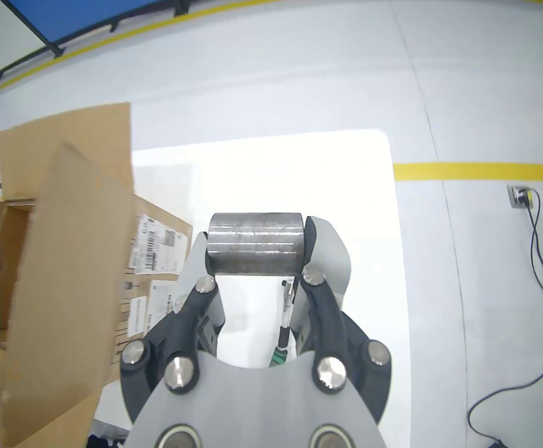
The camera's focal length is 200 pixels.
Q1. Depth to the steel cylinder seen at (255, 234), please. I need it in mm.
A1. ~114 millimeters

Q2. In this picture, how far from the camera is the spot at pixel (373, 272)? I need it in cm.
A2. ~33.8 centimeters

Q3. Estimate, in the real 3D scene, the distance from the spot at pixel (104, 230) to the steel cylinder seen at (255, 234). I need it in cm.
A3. ~19.7 centimeters

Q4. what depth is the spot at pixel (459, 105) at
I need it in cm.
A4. ~101.9 centimeters

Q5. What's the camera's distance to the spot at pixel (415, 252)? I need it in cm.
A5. ~86.8 centimeters

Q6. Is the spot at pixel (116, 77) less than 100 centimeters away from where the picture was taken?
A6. No

